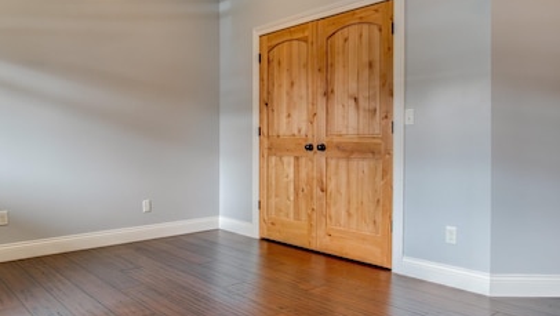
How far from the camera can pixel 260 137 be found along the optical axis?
4631 millimetres

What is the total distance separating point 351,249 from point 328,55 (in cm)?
164

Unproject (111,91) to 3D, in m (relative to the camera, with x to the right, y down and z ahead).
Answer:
(-1.60, -0.63, 4.16)

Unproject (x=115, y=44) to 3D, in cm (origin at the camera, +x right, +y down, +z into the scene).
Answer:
(-157, -108, 419)

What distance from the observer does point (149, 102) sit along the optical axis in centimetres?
446

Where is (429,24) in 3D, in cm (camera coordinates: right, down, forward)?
(104, -94, 333)

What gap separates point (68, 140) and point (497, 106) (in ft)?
11.1

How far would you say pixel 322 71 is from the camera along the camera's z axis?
4.03 m

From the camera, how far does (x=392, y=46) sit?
11.5 feet

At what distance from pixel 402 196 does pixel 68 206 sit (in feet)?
9.31

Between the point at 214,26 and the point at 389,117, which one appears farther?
the point at 214,26

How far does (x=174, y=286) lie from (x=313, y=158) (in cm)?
172

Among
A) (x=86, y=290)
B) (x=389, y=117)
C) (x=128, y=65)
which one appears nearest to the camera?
(x=86, y=290)

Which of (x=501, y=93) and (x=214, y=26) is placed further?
(x=214, y=26)

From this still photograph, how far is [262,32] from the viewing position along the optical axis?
14.9 ft

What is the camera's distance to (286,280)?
3.28m

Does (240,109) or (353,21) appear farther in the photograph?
(240,109)

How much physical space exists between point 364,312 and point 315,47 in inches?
91.6

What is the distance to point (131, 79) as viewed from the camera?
4312mm

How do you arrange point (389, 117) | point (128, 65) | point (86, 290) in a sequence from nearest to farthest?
1. point (86, 290)
2. point (389, 117)
3. point (128, 65)

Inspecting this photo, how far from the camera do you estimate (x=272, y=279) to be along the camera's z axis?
10.9ft

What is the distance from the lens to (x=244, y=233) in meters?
4.78

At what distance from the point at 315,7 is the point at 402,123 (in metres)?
1.35
